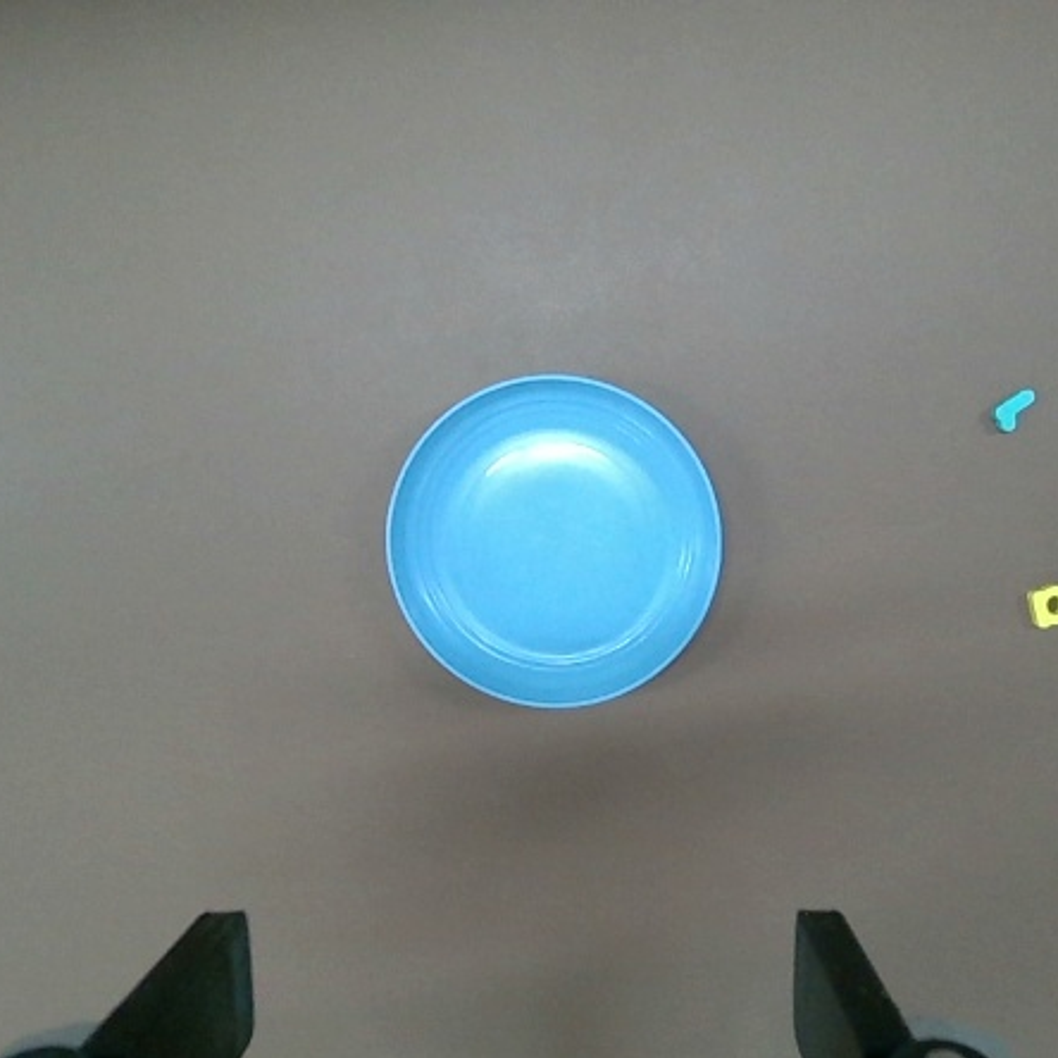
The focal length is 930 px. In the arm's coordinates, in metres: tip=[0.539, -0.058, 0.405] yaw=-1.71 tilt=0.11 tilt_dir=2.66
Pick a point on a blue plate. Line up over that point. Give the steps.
Blue plate: pixel (554, 523)
Where the gripper would land: (590, 560)
Gap right in the image ≈ -0.021 m
Gap up in the image ≈ 0.023 m
Image right, in the arm's axes = (cos(yaw), sin(yaw)) = (cos(-1.71), sin(-1.71)) = (-0.139, -0.990)
Image up, in the arm's axes = (-sin(yaw), cos(yaw)) = (0.990, -0.139)
Move = gap right × image right + gap up × image up = -0.021 × (-0.139, -0.990) + 0.023 × (0.990, -0.139) = (0.026, 0.018) m
New position = tip + move = (0.539, -0.058) + (0.026, 0.018) = (0.565, -0.040) m
Length of the move = √(0.026² + 0.018²) = 0.032 m
Lined up before moving (within 0.02 m)? 0.032 ≥ 0.02, so no
